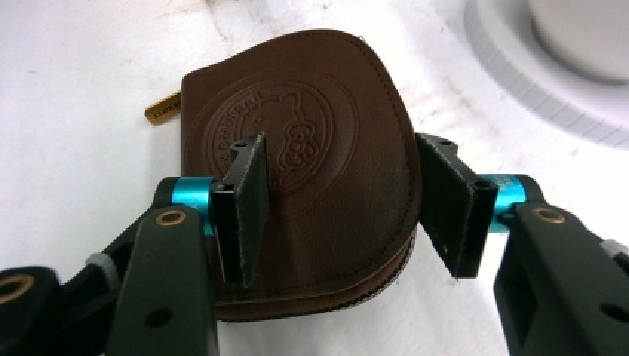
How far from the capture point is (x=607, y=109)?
0.184 meters

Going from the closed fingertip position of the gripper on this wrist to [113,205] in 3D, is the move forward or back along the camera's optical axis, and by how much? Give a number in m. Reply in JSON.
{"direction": "forward", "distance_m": 0.018}

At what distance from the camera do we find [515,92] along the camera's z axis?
0.195 metres

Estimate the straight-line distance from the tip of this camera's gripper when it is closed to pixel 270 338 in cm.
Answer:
5.7

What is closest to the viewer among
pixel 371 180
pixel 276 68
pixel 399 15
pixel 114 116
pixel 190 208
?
pixel 190 208

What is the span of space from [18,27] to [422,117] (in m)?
0.222

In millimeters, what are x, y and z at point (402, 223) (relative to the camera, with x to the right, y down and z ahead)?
(25, 13, 90)

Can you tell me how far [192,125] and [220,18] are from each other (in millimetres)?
99

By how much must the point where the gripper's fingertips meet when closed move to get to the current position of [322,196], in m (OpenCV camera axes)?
(-0.006, -0.001, -0.014)

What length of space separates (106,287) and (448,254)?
0.262ft

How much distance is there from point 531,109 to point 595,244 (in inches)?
6.34

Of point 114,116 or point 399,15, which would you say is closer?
point 114,116

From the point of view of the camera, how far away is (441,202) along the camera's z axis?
86 mm

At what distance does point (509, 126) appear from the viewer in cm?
18.4

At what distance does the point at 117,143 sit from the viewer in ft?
0.475

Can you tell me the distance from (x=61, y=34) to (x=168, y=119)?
3.30 inches

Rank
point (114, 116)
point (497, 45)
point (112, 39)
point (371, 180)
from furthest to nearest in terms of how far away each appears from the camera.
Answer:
point (497, 45), point (112, 39), point (114, 116), point (371, 180)

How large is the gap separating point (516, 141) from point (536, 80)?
0.137ft

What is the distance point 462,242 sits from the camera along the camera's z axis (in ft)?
0.253

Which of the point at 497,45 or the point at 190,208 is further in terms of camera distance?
the point at 497,45

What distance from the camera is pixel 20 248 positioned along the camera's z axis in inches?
4.65

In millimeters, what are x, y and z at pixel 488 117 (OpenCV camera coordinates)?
(101, -34, 185)

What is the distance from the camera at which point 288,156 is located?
0.351 feet

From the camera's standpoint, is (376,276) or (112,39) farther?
(112,39)

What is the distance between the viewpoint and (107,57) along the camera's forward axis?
169mm

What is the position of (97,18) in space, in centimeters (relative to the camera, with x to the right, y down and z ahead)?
(-12.3, -9.0, 18.2)

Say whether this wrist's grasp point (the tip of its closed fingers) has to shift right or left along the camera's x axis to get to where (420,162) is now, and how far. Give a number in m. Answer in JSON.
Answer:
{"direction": "right", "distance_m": 0.023}
